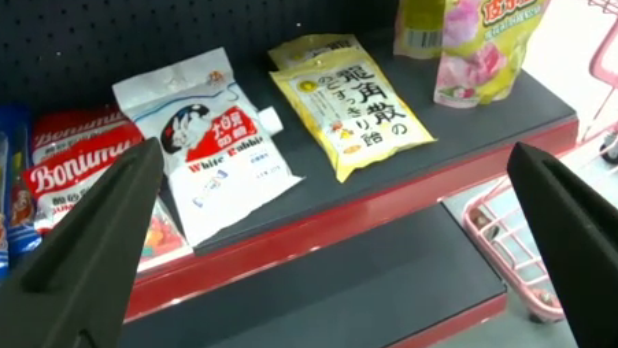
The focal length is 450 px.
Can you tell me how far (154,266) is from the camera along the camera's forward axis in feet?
1.41

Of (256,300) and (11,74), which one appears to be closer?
(11,74)

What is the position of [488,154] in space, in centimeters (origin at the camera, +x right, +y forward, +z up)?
(21.7, 54.8, 2.4)

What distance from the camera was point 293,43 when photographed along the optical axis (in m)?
0.66

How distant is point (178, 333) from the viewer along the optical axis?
2.576 feet

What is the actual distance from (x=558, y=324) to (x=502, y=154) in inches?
22.07

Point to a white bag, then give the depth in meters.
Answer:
(210, 140), 0.490 meters

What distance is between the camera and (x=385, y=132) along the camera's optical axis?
530 mm

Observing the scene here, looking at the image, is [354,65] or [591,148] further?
[591,148]

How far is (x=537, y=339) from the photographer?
89.6 cm

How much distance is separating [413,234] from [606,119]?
670mm

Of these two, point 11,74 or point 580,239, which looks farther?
point 11,74

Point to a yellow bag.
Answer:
[355, 100]

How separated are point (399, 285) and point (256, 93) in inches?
18.60

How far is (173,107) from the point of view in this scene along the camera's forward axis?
51.0 cm

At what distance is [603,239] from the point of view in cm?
9.1

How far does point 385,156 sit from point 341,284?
15.97 inches

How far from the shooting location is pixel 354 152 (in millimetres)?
508

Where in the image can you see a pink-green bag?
(491, 4)

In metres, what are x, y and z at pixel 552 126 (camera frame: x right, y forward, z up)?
(0.311, 0.576, 0.060)
